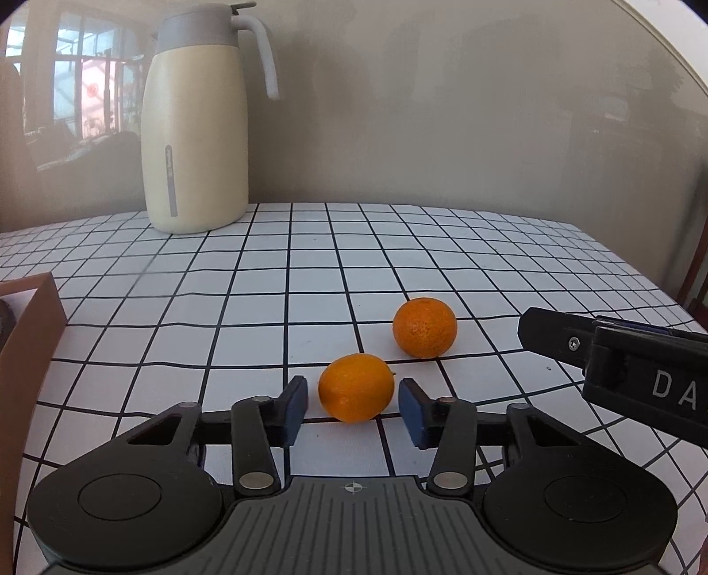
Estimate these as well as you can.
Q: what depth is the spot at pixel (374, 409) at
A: 14.1 cm
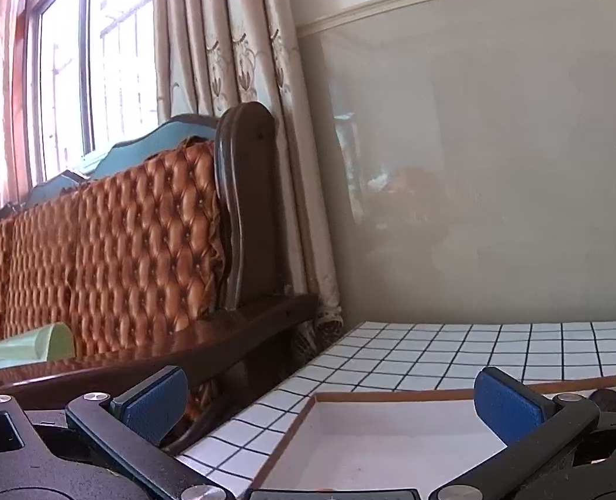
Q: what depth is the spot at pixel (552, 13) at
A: 52.9 cm
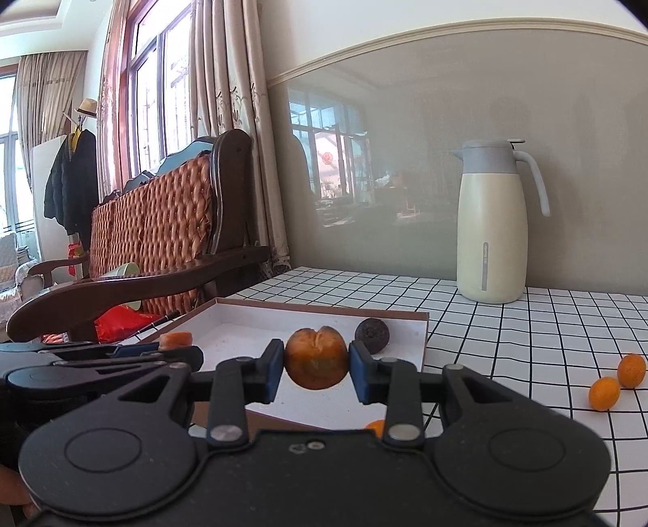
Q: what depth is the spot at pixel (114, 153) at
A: 156.4 cm
